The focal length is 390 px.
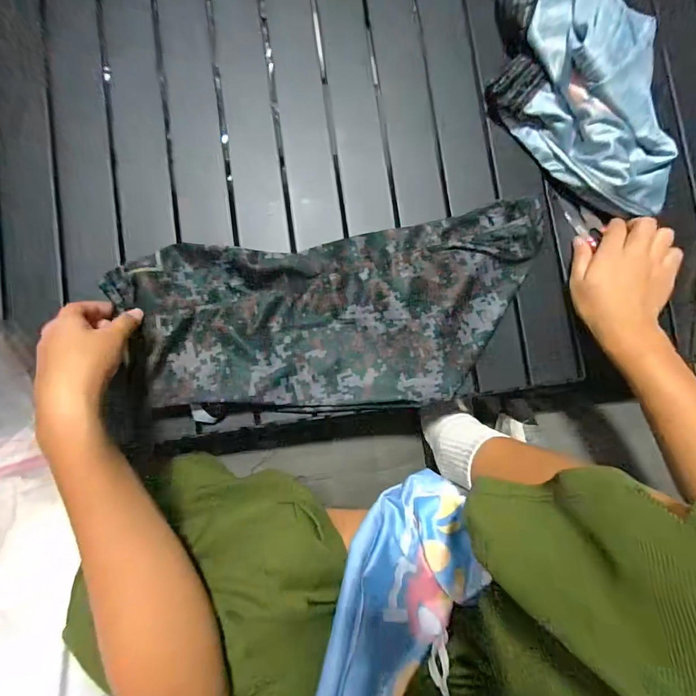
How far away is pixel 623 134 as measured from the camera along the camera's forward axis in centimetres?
40.3

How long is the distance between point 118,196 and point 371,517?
433mm

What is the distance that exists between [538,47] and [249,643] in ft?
2.091

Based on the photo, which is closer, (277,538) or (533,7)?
(277,538)

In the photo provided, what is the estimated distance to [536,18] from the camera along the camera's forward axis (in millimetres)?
420

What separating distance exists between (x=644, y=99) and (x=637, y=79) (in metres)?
0.021

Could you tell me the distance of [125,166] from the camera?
0.415 m

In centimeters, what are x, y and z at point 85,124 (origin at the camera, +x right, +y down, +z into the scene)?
(-27.7, -23.6, 41.2)

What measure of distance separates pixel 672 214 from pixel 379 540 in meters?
0.518

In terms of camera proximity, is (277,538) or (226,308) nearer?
(277,538)

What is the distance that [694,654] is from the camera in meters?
0.158

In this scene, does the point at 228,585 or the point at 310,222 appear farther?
the point at 310,222

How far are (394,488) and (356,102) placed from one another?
1.458ft

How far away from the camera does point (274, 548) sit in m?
0.351

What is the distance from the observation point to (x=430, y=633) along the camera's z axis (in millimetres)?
390

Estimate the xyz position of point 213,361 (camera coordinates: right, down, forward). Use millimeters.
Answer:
(-134, 14, 391)

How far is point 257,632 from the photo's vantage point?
1.056 feet

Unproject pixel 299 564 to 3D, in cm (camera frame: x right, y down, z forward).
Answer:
(-4.4, 19.6, 35.5)

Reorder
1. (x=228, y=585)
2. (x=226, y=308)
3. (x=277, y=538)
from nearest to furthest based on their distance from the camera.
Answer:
(x=228, y=585)
(x=277, y=538)
(x=226, y=308)

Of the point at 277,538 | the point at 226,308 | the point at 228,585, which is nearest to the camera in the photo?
the point at 228,585

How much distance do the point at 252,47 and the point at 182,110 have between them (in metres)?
0.107

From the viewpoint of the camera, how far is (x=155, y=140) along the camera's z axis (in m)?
0.417

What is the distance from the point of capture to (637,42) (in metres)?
0.405
